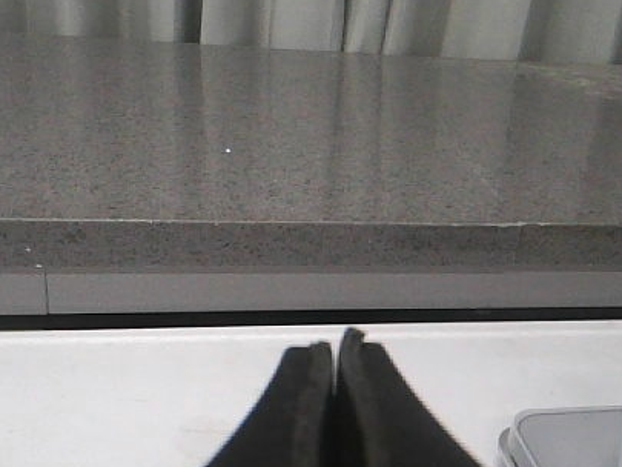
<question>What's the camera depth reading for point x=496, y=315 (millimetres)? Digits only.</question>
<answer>658</answer>
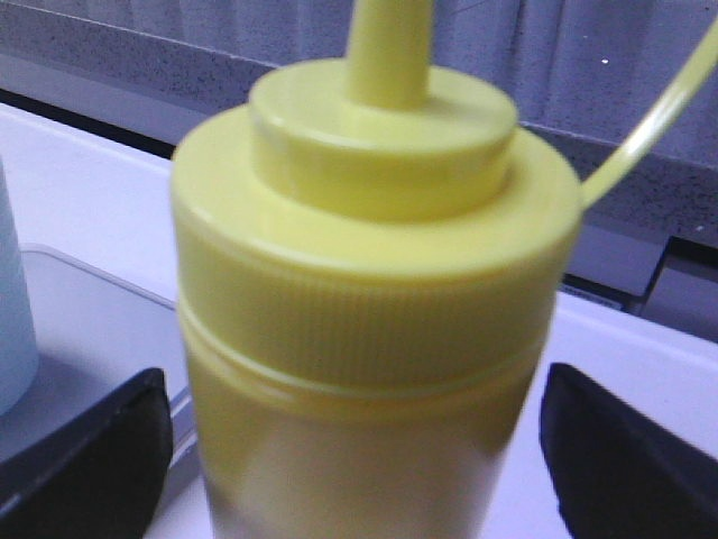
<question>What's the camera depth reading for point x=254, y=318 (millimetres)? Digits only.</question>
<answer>66</answer>
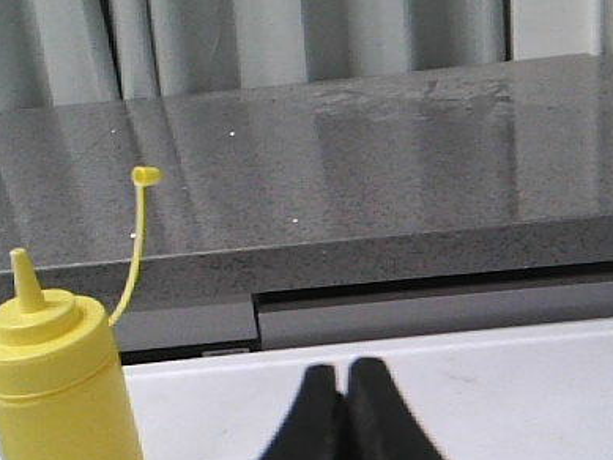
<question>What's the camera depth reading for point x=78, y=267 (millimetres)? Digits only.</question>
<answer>611</answer>
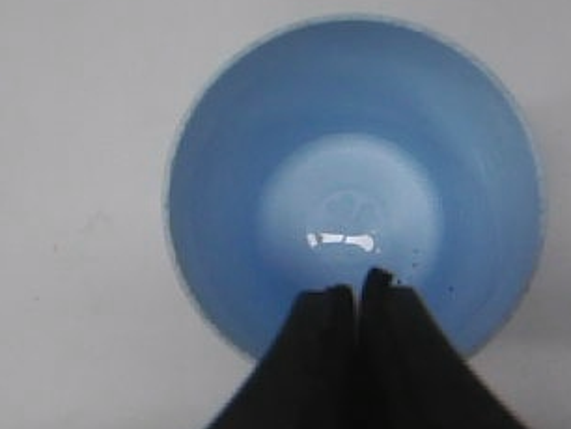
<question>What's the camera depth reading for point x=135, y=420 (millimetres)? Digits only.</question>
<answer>261</answer>
